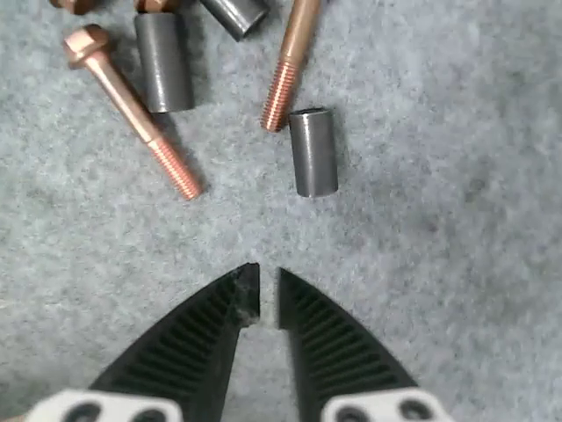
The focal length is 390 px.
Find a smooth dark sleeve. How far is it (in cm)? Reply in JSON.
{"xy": [313, 152], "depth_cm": 15.9}
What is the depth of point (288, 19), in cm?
15.1
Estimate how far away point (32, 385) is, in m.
0.202
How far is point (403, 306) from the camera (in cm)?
20.1
